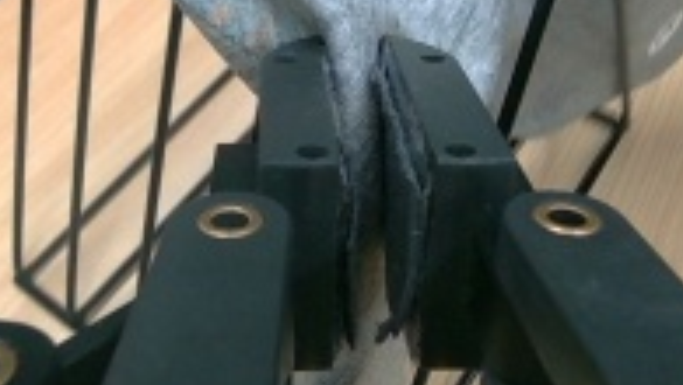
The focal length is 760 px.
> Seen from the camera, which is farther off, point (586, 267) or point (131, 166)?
point (131, 166)
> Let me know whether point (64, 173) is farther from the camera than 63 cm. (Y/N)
N
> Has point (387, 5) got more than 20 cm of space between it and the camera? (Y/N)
N
